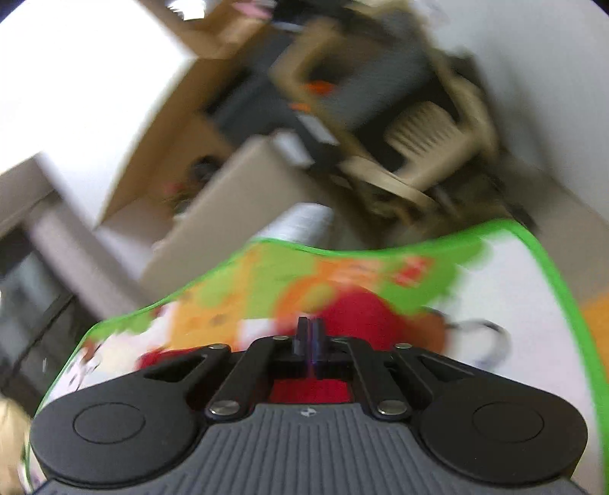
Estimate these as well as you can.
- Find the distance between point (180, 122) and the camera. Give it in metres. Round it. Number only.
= 1.49
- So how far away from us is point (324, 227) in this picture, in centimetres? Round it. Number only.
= 99
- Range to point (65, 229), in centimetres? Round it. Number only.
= 204
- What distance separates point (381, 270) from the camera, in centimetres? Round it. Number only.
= 39
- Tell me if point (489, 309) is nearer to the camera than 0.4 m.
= yes
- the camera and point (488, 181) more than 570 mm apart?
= yes
